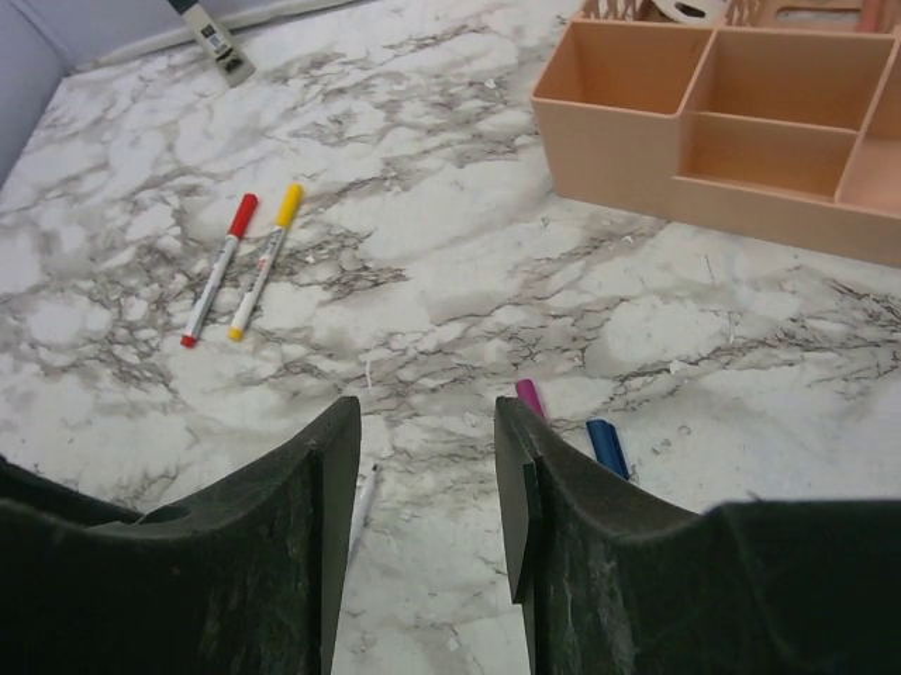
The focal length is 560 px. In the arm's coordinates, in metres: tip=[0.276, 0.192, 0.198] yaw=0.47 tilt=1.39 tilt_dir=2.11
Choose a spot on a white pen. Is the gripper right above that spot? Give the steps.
White pen: at (296, 193)
Where the gripper would land: (554, 522)
Error right in the image ≈ -0.182 m
Error up in the image ≈ 0.273 m
Image right, in the arm's axes = (cos(yaw), sin(yaw)) = (cos(0.47), sin(0.47)) = (0.892, 0.453)
Image up, in the arm's axes = (-sin(yaw), cos(yaw)) = (-0.453, 0.892)
Move = error right × image right + error up × image up = -0.182 × (0.892, 0.453) + 0.273 × (-0.453, 0.892) = (-0.286, 0.161) m
New position = tip + move = (0.276, 0.192) + (-0.286, 0.161) = (-0.010, 0.353) m
Distance to move = √((-0.286)² + 0.161²) = 0.328 m
Lined up (within 0.02 m)? 0.328 ≥ 0.02, so no
